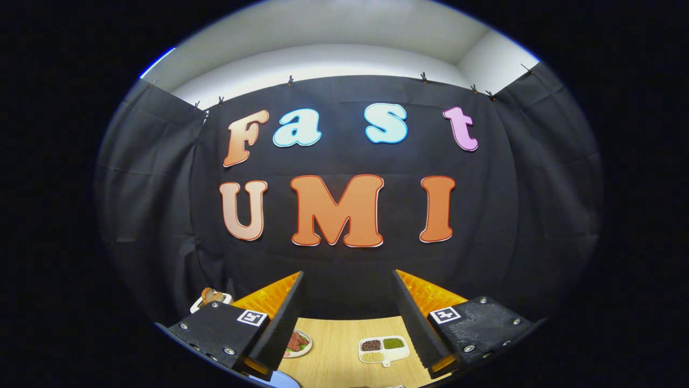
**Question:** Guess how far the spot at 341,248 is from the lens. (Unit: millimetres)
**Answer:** Around 655mm.

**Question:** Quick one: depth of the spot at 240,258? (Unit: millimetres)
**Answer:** Depth: 698mm.

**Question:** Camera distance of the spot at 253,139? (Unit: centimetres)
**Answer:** About 74.0cm.

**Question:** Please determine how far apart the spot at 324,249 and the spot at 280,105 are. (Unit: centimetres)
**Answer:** About 84.5cm.

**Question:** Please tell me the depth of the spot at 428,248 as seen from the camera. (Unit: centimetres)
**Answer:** Approximately 63.3cm.

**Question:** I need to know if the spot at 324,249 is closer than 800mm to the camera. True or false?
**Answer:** true

